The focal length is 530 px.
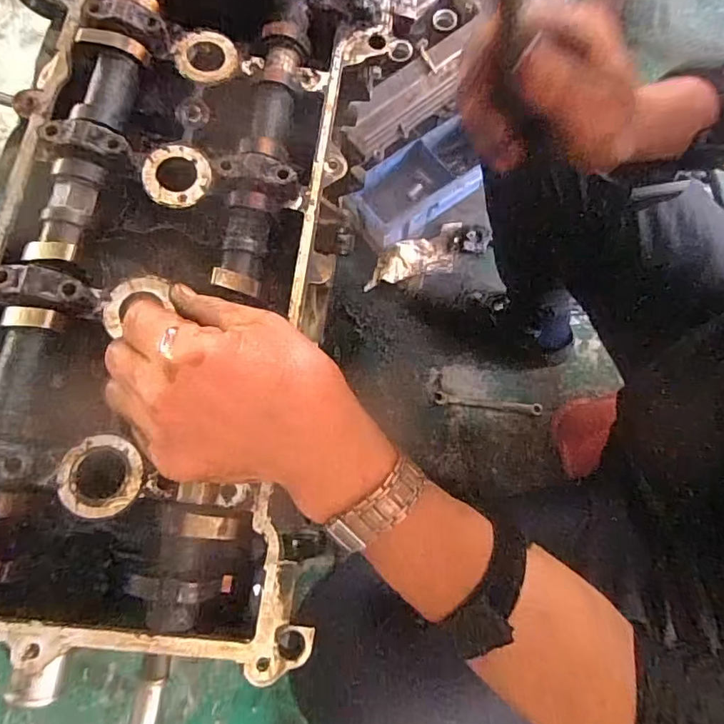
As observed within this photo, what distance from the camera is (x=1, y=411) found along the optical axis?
0.851ft

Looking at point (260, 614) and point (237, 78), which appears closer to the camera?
point (260, 614)

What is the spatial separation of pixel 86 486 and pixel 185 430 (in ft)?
0.27

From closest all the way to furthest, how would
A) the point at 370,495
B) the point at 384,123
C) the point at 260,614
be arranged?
the point at 370,495, the point at 260,614, the point at 384,123

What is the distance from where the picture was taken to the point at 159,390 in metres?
0.22

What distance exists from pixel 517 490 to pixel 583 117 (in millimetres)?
609

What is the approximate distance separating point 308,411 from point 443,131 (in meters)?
0.72

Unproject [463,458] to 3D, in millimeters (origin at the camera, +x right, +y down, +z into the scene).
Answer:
(147, 137, 790)

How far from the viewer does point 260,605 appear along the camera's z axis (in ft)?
0.92

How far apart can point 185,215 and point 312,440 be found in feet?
0.53

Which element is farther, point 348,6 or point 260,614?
point 348,6

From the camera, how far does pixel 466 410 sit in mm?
807

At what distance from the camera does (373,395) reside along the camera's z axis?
2.665 ft

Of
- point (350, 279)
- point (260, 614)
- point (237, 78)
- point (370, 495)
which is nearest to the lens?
point (370, 495)

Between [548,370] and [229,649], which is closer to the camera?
[229,649]

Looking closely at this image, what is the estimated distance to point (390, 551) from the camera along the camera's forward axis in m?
0.29

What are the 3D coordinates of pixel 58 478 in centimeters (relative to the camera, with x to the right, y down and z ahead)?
(-15.3, 5.8, 27.2)

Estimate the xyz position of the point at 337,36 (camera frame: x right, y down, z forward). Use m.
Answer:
(-0.017, -0.227, 0.353)

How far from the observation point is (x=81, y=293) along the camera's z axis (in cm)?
26.8

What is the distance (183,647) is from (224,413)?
124 mm

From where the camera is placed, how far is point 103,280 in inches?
11.46

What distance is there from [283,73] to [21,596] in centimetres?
32.9

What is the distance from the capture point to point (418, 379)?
818 mm
